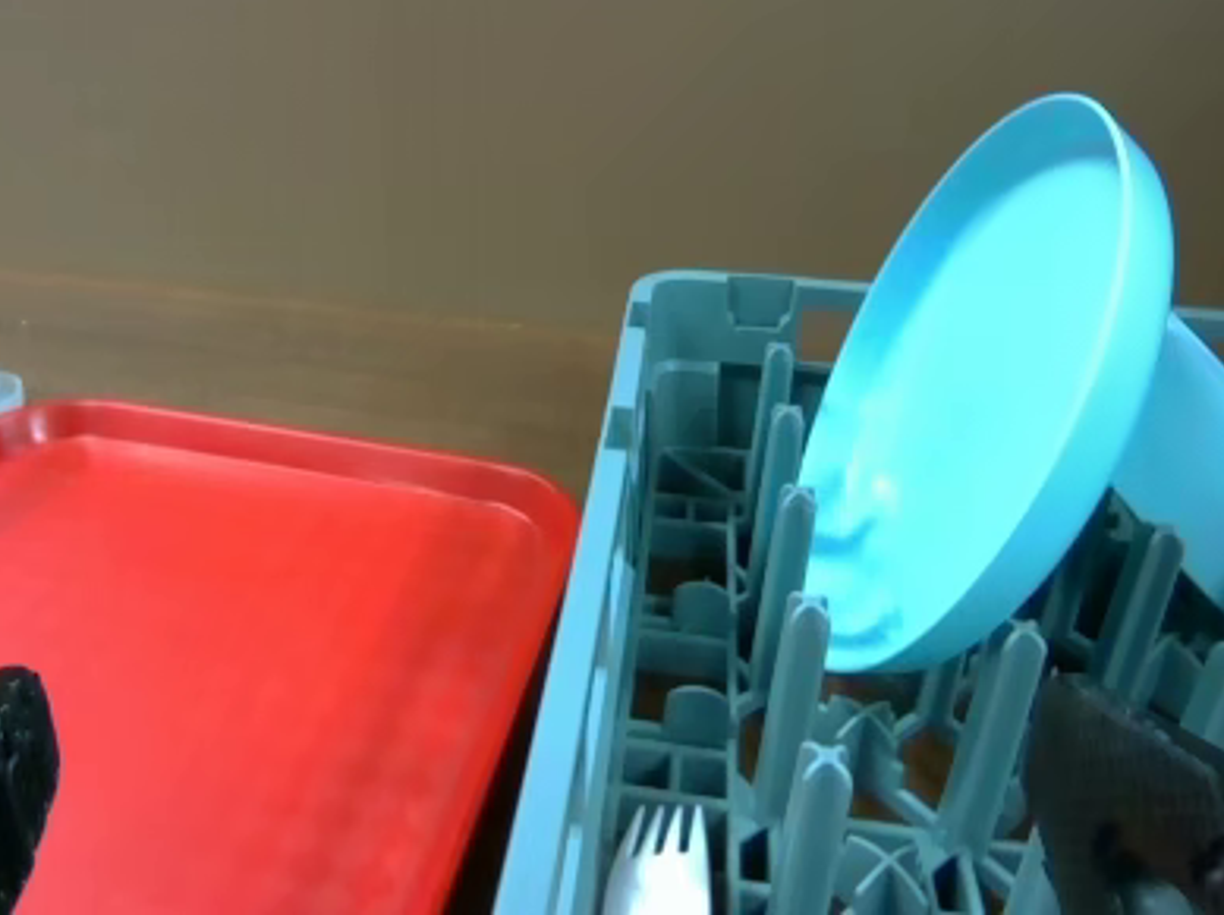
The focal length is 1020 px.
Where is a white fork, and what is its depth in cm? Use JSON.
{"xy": [652, 866], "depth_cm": 24.5}
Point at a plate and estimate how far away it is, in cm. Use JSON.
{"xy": [992, 382], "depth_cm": 31.7}
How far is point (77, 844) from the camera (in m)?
0.295
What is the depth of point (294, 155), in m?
0.640
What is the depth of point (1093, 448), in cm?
22.3
